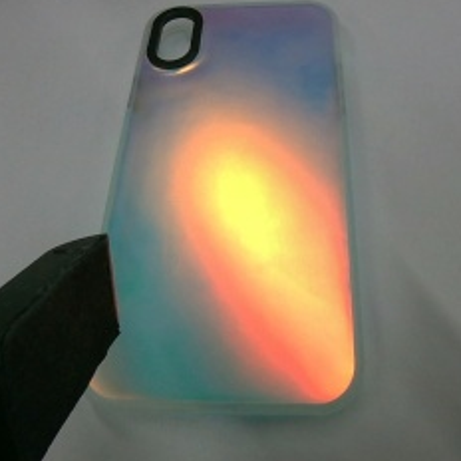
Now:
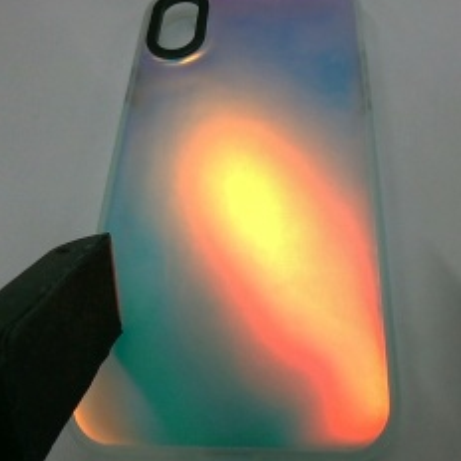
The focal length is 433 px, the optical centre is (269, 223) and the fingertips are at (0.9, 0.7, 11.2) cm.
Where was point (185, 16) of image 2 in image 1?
[182, 30]
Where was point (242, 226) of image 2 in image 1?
[231, 215]
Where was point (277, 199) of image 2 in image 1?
[262, 192]
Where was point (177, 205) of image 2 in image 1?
[174, 198]
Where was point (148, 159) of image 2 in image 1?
[148, 158]
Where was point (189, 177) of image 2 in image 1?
[185, 174]
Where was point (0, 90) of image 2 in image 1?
[14, 95]
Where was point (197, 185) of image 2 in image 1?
[192, 181]
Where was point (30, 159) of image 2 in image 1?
[41, 158]
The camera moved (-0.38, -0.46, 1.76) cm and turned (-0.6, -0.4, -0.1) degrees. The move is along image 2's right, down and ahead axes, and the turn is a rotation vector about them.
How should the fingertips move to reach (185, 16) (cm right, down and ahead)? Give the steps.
In image 1: (182, 30)
Lens distortion: small
Without the rotation = (182, 30) rotated by (0.6, 0.4, 0.1) degrees = (185, 25)
Parallax in y = 25 - 16 = 9 px, too small to triangulate
Depth ~ 15.5 cm
Right of the camera = (x - centre x) * depth / focal length = (185 - 269) * 15.5 / 433 = -3.0 cm
Down from the camera = (y - centre y) * depth / focal length = (16 - 223) * 15.5 / 433 = -7.4 cm
From the fingertips = (right, down, depth) - fingertips = (-3.0, -7.4, 15.5) - (0.9, 0.7, 11.2) = (-3.9, -8.1, 4.3) cm
Between the fingers? no
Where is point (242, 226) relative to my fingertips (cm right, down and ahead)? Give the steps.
In image 1: (231, 215)
Lens distortion: small
Without the rotation = (231, 215) rotated by (0.6, 0.4, 0.1) degrees = (234, 210)
Parallax in y = 210 - 226 = -16 px
Pixels from centre = 210 - 223 = -13 px
Depth = (focal length * move down - pixels from centre * move ahead) / parallax = (433 * (-0.46) - (-13) * 1.76) / (-16) = (-199.18 - (-22.88)) / (-16) = -176.3 / (-16) = 11.0 cm
Right of the camera = (x - centre x) * depth / focal length = (242 - 269) * 11.0 / 433 = -0.7 cm
Down from the camera = (y - centre y) * depth / focal length = (226 - 223) * 11.0 / 433 = 0.1 cm
From the fingertips = (right, down, depth) - fingertips = (-0.7, 0.1, 11.0) - (0.9, 0.7, 11.2) = (-1.6, -0.6, -0.2) cm
Between the fingers? yes
